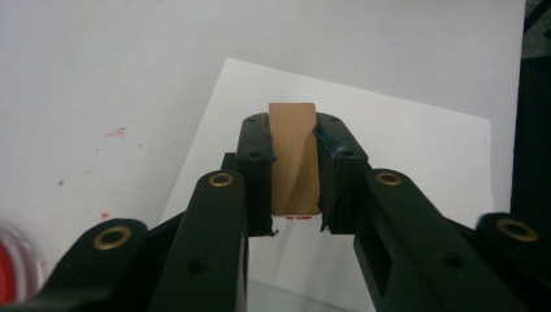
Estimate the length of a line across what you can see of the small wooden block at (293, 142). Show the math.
Physical span ≈ 4.1 cm
Edge pixels: (292, 102), (296, 215)
Span in pixels = sqrt((296 - 292)^2 + (215 - 102)^2) = 113 px
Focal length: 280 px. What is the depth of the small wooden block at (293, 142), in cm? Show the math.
Depth = focal length * physical span / span in pixels = 280 * 4.1 / 113 = 10.2 cm
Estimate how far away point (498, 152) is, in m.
0.137
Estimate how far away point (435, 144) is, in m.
0.139
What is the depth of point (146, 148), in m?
0.144
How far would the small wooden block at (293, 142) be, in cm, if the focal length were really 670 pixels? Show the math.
Depth = focal length * physical span / span in pixels = 670 * 4.1 / 113 = 24.3 cm
